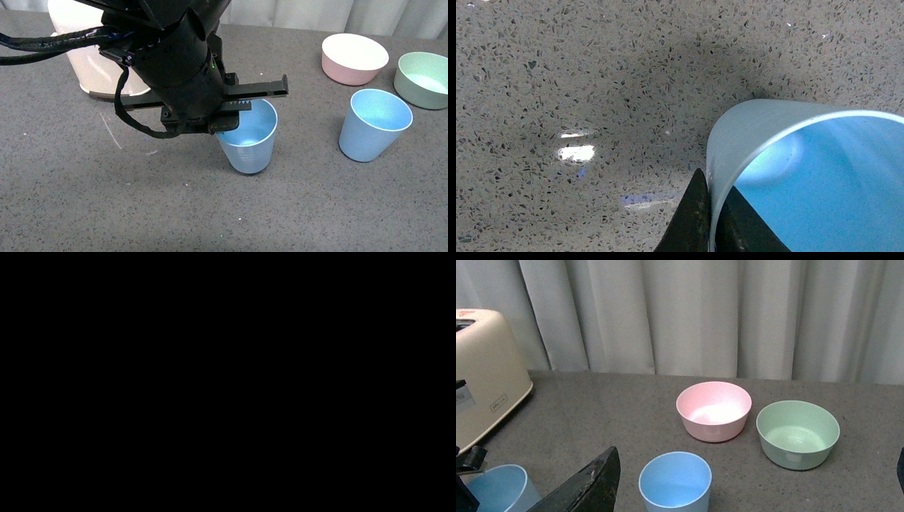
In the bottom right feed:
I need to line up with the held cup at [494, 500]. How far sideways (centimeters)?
Around 25.7cm left.

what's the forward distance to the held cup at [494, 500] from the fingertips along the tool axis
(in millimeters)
About 171mm, forward only.

